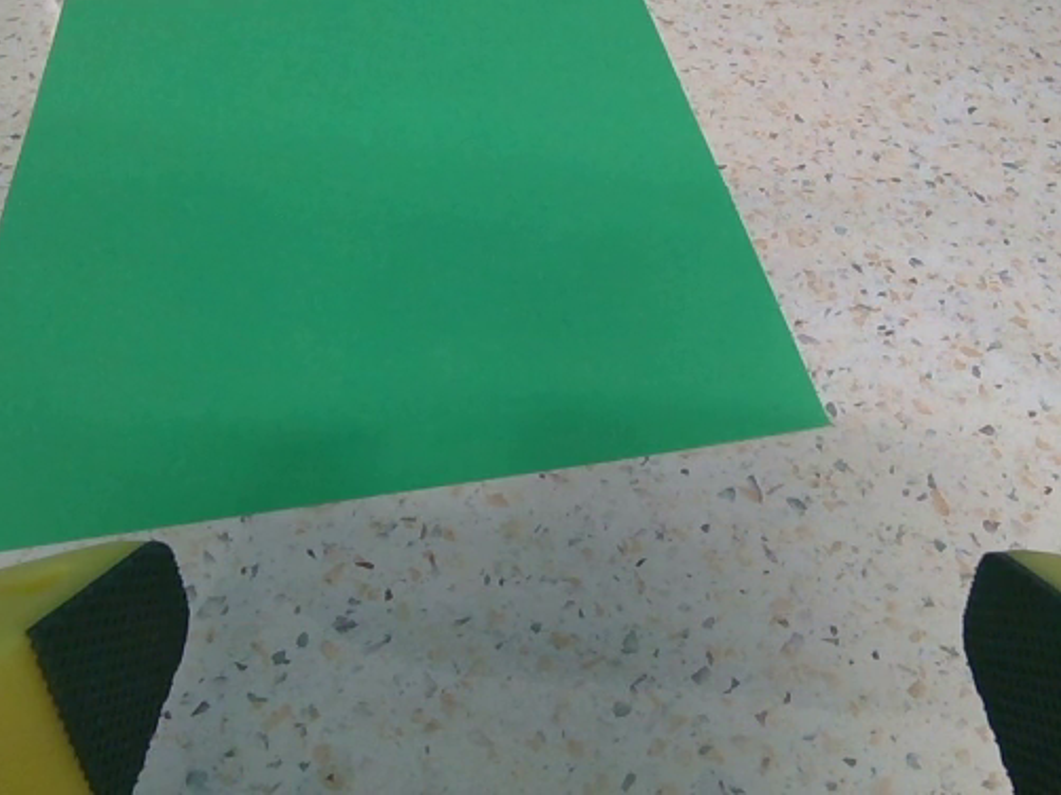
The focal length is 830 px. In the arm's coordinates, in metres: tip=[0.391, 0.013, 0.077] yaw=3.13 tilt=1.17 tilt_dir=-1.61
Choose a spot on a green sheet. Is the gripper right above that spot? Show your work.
Green sheet: pixel (347, 239)
Going straight down, the gripper lands at: (543, 724)
Offset right in the picture ≈ -0.054 m
Offset up in the picture ≈ 0.111 m
Picture right, in the arm's axes = (cos(yaw), sin(yaw)) = (cos(3.13), sin(3.13)) = (-1.000, 0.012)
Picture up, in the arm's axes = (-sin(yaw), cos(yaw)) = (-0.012, -1.000)
Move = offset right × picture right + offset up × picture up = -0.054 × (-1.000, 0.012) + 0.111 × (-0.012, -1.000) = (0.053, -0.112) m
Goal = tip + move = (0.391, 0.013) + (0.053, -0.112) = (0.444, -0.099) m
Length of the move = √(0.053² + (-0.112)²) = 0.124 m
Lined up (within 0.02 m)? 0.124 ≥ 0.02, so no
